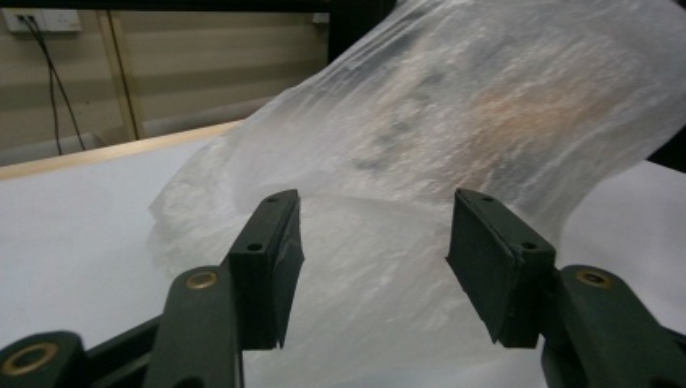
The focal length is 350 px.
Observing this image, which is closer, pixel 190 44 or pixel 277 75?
pixel 190 44

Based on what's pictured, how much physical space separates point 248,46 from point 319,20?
43.8 cm

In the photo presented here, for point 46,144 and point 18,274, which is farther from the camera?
point 46,144

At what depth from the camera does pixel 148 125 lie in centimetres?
145.3

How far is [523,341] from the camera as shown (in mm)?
74

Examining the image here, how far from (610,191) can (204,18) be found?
1.48 metres

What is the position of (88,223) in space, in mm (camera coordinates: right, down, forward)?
(-209, 24, 286)

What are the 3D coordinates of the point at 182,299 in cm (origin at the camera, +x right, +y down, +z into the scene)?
(-3.0, 1.9, 6.4)

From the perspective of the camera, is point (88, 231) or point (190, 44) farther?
point (190, 44)

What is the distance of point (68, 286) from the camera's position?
0.24m

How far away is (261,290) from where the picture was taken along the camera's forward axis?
7.4 cm

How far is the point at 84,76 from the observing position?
3.959 feet

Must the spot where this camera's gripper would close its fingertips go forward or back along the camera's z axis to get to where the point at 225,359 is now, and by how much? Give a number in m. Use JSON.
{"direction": "back", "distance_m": 0.064}

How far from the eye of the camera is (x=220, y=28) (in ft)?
4.76

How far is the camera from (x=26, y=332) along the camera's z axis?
208 mm

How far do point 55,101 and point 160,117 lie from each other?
364 mm

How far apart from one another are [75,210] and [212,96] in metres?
1.41

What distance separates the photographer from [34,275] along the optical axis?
240mm

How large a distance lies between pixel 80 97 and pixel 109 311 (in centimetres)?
132.7

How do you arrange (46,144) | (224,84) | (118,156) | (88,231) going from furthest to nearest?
1. (224,84)
2. (46,144)
3. (118,156)
4. (88,231)

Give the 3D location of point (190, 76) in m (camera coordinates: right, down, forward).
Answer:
(-0.644, -0.495, 1.470)

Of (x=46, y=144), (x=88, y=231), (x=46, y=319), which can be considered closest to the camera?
(x=46, y=319)

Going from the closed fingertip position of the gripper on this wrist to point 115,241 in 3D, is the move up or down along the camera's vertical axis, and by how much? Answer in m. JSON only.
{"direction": "down", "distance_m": 0.030}

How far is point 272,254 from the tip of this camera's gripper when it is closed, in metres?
0.05

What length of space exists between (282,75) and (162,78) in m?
0.58

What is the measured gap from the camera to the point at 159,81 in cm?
139.8

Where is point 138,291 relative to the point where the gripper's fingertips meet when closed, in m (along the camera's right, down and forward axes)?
(-0.150, 0.059, 0.126)
